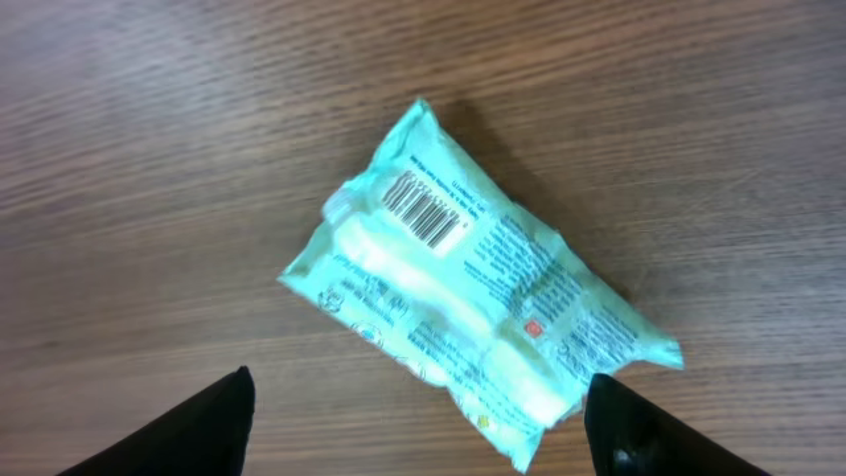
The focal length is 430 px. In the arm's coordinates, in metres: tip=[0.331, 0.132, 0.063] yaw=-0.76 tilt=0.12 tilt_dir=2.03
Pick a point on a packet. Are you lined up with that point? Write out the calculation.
Packet: at (432, 265)
Spot straight below the gripper: (436, 285)
Gap right in the image ≈ -0.001 m
Gap up in the image ≈ 0.007 m
Image right, in the arm's axes = (cos(yaw), sin(yaw)) = (cos(-0.76), sin(-0.76)) = (0.725, -0.689)
Image up, in the arm's axes = (-sin(yaw), cos(yaw)) = (0.689, 0.725)
Move = gap right × image right + gap up × image up = -0.001 × (0.725, -0.689) + 0.007 × (0.689, 0.725) = (0.004, 0.006) m
New position = tip + move = (0.331, 0.132) + (0.004, 0.006) = (0.335, 0.138) m
Distance to move = √(0.004² + 0.006²) = 0.007 m
Lined up (within 0.02 m)? 0.007 < 0.02, so yes
